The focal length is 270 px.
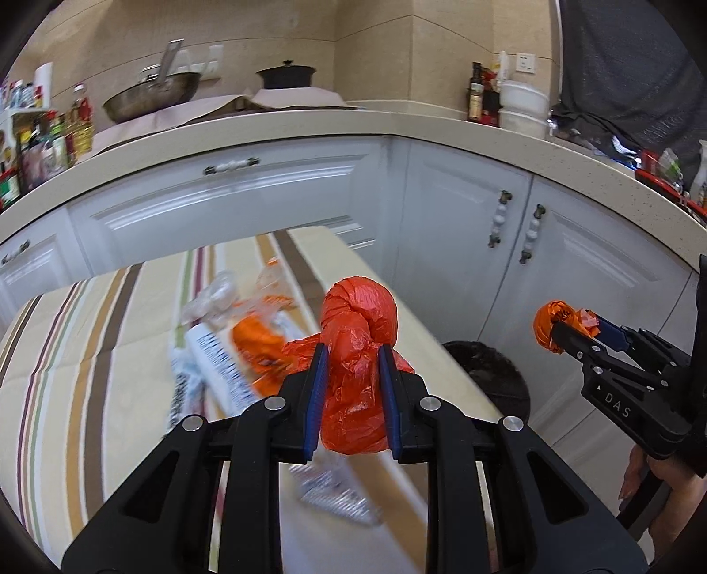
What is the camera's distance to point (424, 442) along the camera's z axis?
0.063m

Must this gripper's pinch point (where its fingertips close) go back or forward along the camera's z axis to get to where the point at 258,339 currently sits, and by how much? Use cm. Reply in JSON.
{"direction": "forward", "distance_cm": 5.7}

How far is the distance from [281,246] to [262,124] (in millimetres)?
268

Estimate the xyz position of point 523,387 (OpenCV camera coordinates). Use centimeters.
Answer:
(35.5, 21.6, 46.8)

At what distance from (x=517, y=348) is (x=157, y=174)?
0.836 metres

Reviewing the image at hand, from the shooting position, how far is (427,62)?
0.618 m

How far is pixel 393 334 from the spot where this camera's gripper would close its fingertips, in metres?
0.023

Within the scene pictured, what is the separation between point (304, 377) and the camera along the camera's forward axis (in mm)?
93

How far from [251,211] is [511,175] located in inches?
21.44

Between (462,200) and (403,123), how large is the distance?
24.3 centimetres

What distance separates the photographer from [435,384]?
0.229 m

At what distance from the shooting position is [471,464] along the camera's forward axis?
50mm

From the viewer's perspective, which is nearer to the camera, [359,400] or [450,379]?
[359,400]

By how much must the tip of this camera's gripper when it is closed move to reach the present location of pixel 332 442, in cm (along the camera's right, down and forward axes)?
(-1.0, 3.5, -2.3)

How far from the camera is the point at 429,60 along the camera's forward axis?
0.619 m

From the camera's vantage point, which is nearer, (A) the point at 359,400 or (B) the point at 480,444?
(B) the point at 480,444

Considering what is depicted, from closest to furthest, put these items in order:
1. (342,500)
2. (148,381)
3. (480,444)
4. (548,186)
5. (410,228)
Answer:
(480,444), (342,500), (148,381), (548,186), (410,228)

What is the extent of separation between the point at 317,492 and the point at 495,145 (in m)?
0.543

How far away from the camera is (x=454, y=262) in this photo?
620 mm

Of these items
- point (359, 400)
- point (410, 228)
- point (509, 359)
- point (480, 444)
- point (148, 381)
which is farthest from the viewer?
point (410, 228)

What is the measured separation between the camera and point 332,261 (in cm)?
39.7

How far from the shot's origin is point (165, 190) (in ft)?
1.410

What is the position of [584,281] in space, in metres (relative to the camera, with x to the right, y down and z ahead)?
(0.395, -0.007, 0.348)

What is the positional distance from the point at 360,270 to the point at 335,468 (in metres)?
0.271

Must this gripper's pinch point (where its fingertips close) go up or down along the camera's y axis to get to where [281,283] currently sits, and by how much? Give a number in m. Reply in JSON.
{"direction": "up", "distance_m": 0.037}

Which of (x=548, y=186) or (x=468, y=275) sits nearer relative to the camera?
(x=548, y=186)

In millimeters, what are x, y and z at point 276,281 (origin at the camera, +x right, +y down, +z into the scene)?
(-84, -4, 284)
